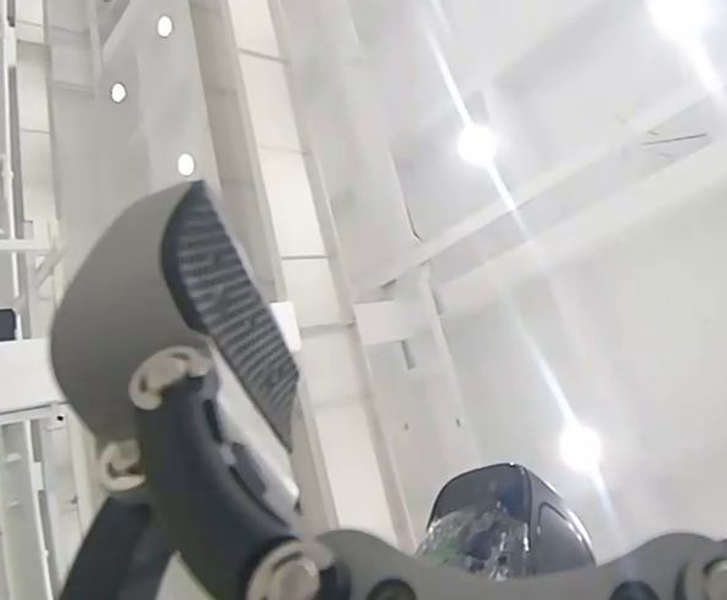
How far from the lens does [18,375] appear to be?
6312 mm

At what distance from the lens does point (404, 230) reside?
19.032 ft

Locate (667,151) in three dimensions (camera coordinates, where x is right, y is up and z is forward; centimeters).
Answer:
(224.3, 107.8, 391.4)

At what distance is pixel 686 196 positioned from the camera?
3817 mm

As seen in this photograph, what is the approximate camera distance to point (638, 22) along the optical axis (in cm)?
383.0

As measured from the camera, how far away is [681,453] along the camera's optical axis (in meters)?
4.159

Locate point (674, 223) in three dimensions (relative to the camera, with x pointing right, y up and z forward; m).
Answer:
(2.254, 0.523, 3.914)

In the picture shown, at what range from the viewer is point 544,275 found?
4.745 metres

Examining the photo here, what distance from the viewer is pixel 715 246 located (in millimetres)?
3727

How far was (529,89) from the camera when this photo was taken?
4.612 metres

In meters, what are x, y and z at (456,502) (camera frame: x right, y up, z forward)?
(0.101, -0.220, 0.668)

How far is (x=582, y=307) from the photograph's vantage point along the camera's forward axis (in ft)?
14.975
